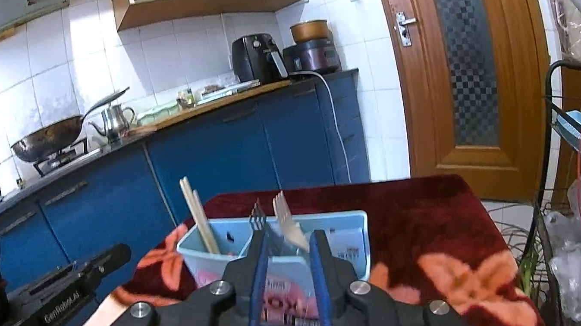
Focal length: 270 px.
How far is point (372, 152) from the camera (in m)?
1.64
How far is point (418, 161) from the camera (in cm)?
135.7
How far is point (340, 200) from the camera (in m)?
0.47
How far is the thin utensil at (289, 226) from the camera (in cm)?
26.1
